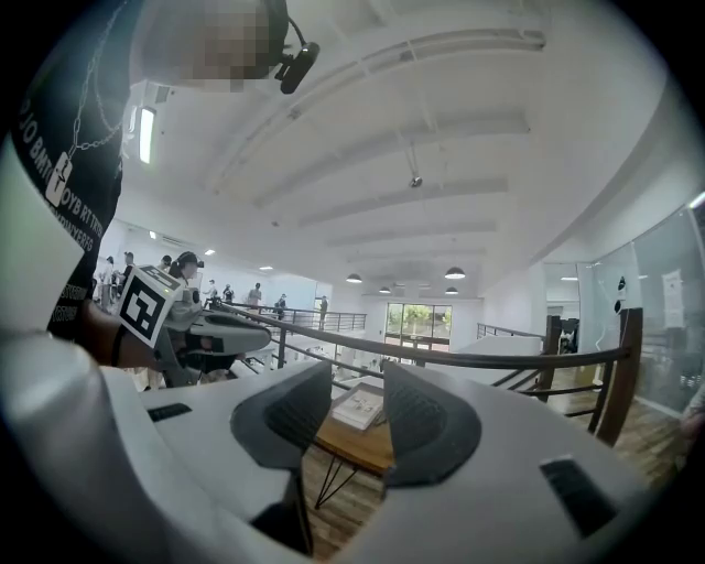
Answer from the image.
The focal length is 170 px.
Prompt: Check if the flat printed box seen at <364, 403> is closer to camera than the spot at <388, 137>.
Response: Yes.

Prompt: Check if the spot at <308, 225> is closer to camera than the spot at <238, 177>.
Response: No.

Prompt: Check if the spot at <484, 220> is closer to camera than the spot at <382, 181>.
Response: No.

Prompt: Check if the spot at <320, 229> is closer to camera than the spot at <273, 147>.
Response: No.

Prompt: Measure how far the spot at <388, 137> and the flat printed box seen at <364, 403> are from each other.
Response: Approx. 322 cm.

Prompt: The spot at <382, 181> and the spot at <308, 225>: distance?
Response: Approx. 287 cm.

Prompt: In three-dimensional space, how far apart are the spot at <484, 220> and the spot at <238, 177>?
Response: Approx. 620 cm.

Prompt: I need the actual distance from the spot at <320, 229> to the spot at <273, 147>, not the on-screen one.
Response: Approx. 336 cm.

